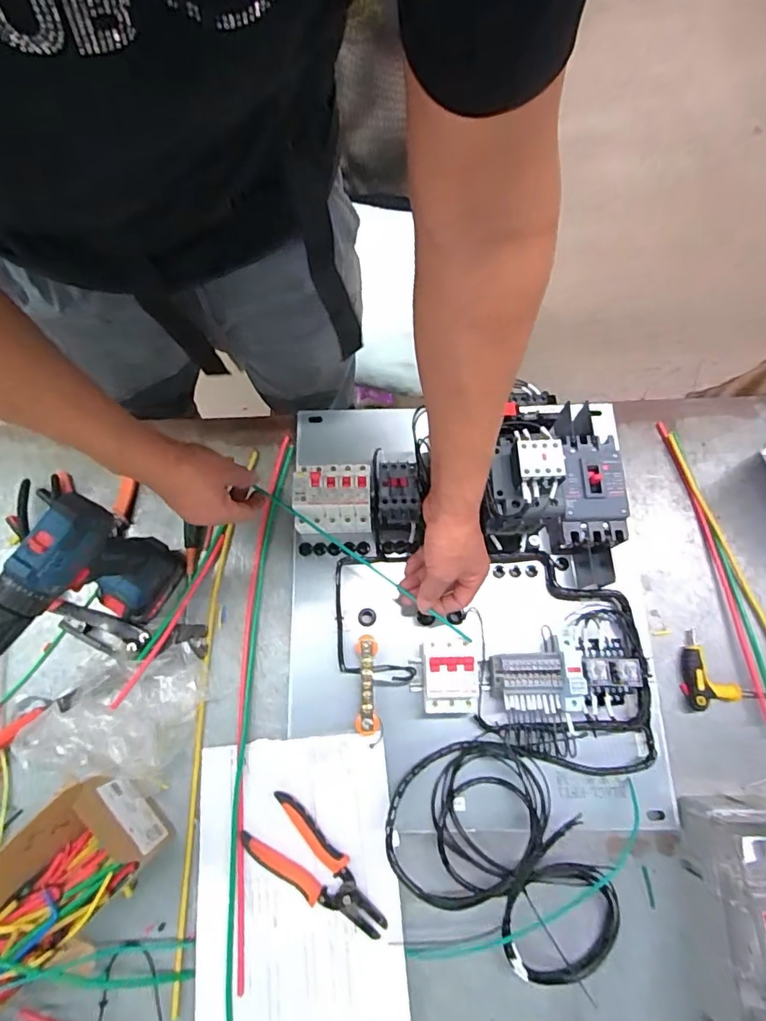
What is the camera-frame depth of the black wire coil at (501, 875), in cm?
52.3
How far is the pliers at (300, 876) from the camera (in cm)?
54.0
